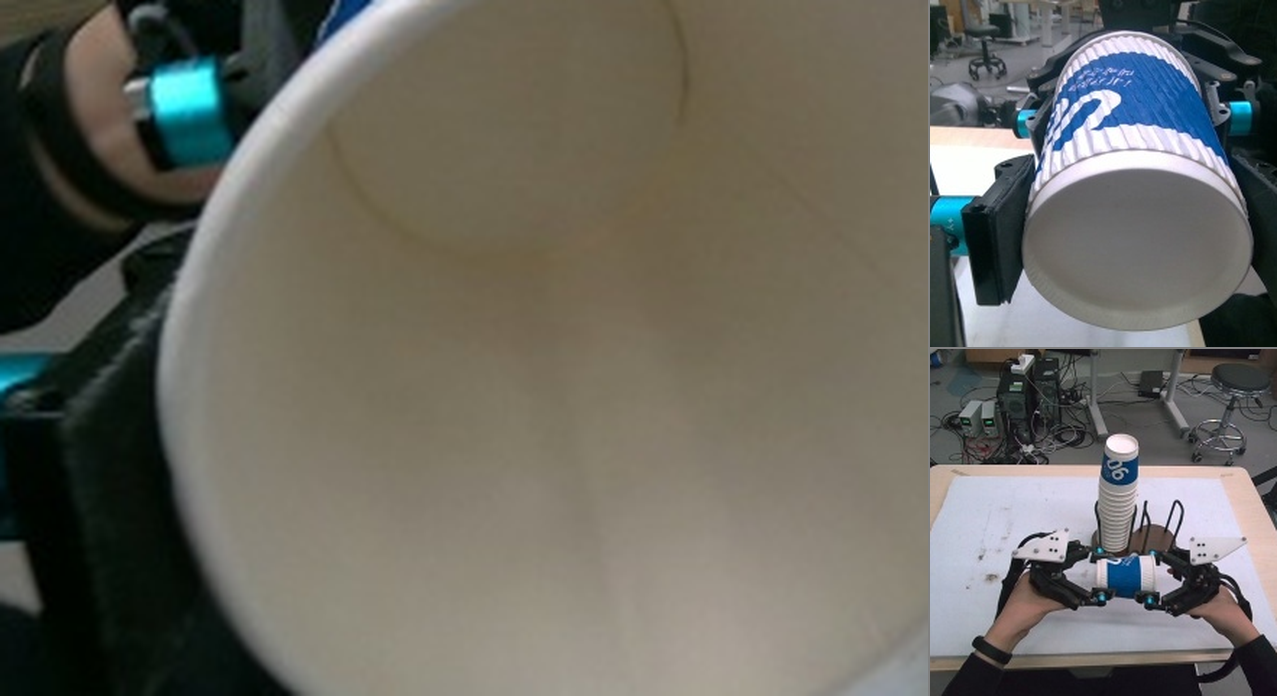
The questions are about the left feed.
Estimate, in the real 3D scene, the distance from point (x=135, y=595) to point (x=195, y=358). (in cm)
about 2.1 centimeters

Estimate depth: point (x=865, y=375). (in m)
about 0.104 meters

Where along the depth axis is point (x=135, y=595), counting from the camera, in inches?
about 3.2 inches

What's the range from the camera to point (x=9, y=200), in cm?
about 30.3 centimeters

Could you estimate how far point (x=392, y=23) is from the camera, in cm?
about 6.5 centimeters

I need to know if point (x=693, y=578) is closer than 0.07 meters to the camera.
no

